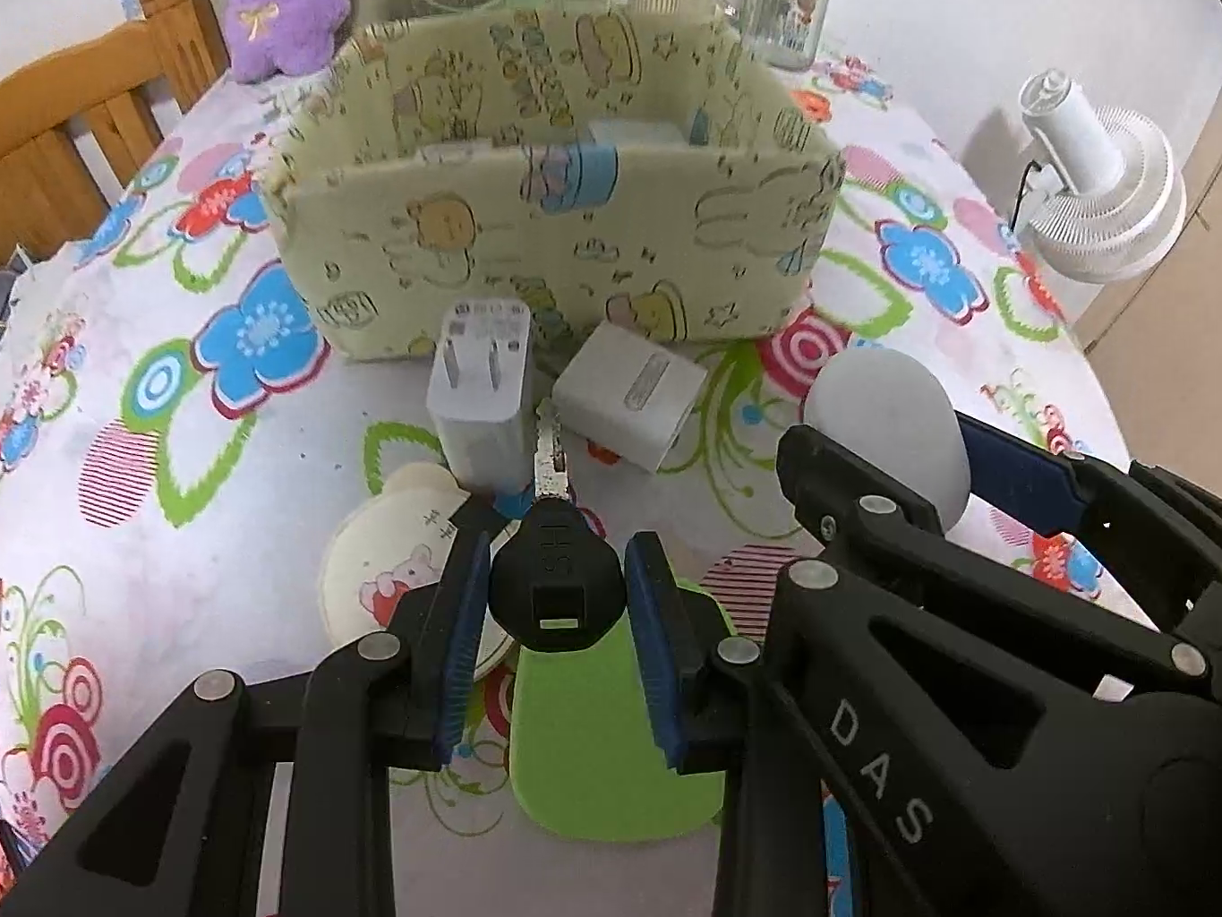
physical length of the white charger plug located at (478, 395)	6.7cm
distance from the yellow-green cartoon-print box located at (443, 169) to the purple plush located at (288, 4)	42.0cm
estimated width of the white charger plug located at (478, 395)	3.0cm
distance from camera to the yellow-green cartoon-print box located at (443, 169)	14.7cm
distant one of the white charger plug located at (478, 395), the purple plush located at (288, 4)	the purple plush
